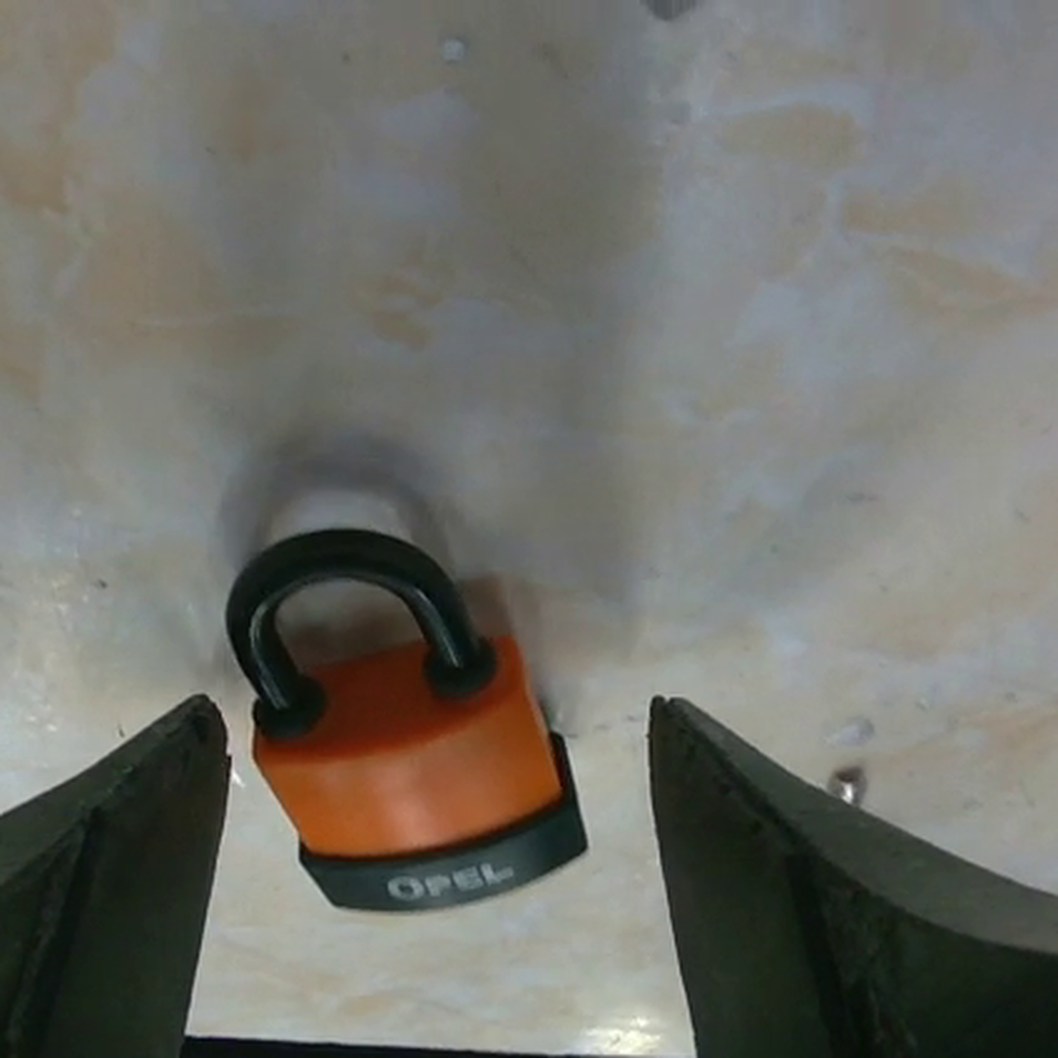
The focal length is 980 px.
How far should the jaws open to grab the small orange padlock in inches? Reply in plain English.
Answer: The width of the small orange padlock is 1.6 in.
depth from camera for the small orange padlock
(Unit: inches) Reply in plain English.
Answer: Measured from the camera, the small orange padlock is 5.4 in away.
